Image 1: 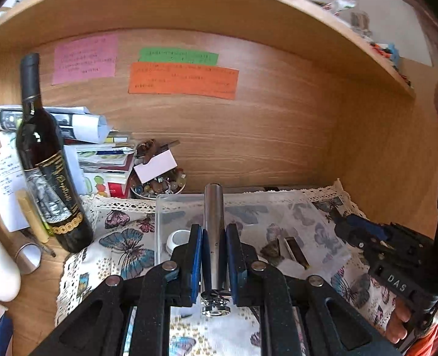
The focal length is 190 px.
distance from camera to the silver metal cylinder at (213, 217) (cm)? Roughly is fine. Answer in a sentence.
The depth of the silver metal cylinder at (213, 217) is 13 centimeters.
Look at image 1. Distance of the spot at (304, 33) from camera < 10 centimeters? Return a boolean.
false
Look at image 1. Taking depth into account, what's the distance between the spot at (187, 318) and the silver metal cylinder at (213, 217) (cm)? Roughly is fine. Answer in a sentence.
From the spot at (187, 318) to the silver metal cylinder at (213, 217) it is 15 centimeters.
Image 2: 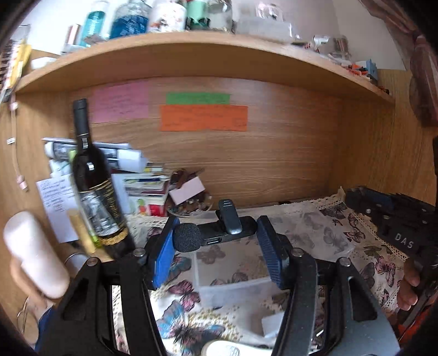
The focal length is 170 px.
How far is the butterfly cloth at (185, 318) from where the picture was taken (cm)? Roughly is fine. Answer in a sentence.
The estimated depth of the butterfly cloth at (185, 318) from the camera is 17 centimeters.
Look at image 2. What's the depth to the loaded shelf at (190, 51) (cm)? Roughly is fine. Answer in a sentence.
From where the picture was taken, the loaded shelf at (190, 51) is about 16 centimeters away.
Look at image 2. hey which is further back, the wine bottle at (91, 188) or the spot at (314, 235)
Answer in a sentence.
Looking at the wine bottle at (91, 188) and the spot at (314, 235), the one further back is the spot at (314, 235).
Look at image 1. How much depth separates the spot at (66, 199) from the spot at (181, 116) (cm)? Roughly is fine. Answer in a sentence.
The depth of the spot at (181, 116) exceeds that of the spot at (66, 199) by 16 centimeters.
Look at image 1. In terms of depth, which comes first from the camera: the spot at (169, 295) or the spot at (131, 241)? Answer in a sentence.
When the spot at (169, 295) and the spot at (131, 241) are compared by distance to the camera, the closer is the spot at (169, 295).
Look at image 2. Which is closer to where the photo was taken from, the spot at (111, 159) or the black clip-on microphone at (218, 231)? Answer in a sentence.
Between the spot at (111, 159) and the black clip-on microphone at (218, 231), the one that comes first in depth is the black clip-on microphone at (218, 231).
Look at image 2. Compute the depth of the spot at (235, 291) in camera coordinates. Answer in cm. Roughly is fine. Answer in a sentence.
From where the picture was taken, the spot at (235, 291) is about 22 centimeters away.
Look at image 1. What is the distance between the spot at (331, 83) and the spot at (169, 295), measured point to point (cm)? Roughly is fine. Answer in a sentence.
The real-world distance between the spot at (331, 83) and the spot at (169, 295) is approximately 52 centimeters.
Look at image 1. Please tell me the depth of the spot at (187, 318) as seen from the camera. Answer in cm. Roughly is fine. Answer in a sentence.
From where the picture was taken, the spot at (187, 318) is about 18 centimeters away.
